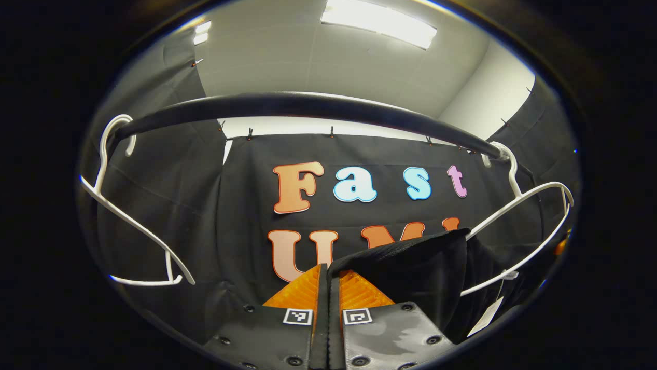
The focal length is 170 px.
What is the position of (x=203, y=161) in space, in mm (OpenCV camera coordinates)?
(-576, -128, 598)

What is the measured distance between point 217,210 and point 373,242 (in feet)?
2.274

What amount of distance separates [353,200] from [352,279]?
58.0 centimetres

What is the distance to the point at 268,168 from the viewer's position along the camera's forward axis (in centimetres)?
75.0

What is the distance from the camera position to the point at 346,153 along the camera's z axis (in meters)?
0.819

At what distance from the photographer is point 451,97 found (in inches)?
53.82

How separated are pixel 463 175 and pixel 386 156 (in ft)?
1.737

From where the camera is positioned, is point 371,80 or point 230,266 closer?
point 230,266

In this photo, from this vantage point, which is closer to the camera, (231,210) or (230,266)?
(230,266)

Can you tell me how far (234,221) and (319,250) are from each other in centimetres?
39.5

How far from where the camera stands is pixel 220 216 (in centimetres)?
61.7

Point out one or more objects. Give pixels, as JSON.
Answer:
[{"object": "white hanger", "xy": [518, 198]}, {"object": "rail", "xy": [308, 105]}, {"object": "black garment", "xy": [412, 262]}]

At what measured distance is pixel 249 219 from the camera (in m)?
0.649

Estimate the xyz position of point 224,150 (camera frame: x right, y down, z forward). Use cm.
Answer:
(-59.5, -23.0, 80.3)

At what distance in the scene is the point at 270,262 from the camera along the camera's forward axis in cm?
57.1

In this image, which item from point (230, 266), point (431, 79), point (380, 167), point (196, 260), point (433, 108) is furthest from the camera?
point (433, 108)

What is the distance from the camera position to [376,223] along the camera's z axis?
0.625 m

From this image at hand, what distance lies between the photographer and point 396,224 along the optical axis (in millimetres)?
621
